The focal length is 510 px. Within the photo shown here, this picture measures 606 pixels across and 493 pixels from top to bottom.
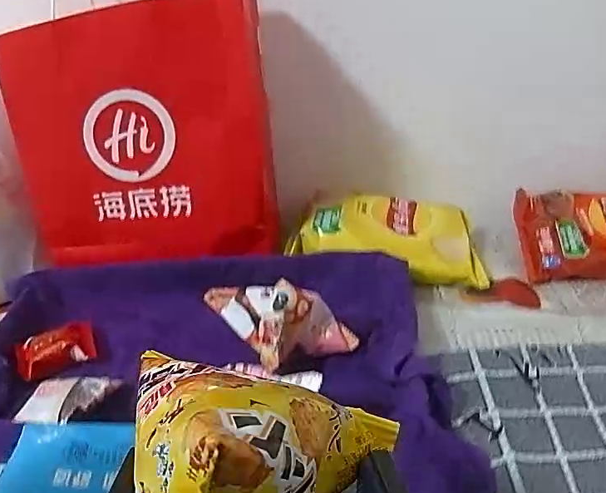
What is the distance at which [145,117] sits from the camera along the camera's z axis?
41.0 cm

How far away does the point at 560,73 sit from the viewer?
50.2 centimetres

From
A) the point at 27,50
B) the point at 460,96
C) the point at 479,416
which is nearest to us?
the point at 479,416

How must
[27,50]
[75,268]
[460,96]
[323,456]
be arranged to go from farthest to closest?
1. [460,96]
2. [75,268]
3. [27,50]
4. [323,456]

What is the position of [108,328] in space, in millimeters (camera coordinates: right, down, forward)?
(-169, 69, 421)

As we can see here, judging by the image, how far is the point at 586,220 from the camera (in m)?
0.497

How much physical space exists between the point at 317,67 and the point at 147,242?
0.800 feet

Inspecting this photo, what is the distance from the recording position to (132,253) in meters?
0.471

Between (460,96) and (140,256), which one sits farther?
(460,96)

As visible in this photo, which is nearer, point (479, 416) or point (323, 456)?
point (323, 456)

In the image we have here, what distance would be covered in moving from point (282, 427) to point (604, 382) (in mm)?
360

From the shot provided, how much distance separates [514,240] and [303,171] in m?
0.250

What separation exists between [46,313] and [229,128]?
23.7 cm

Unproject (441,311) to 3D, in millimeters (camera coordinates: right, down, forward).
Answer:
(122, 54, 434)

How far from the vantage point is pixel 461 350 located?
0.374 m

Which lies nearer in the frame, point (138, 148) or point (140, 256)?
point (138, 148)

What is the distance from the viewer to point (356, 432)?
0.352 feet

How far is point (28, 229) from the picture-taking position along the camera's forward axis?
1.573ft

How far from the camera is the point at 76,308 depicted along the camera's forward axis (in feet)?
1.455

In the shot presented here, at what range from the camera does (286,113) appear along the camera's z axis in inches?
20.63

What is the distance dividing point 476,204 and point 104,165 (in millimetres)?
400

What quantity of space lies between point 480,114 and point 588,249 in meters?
0.182

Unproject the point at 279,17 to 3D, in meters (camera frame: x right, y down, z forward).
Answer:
(-0.019, -0.231, 0.478)
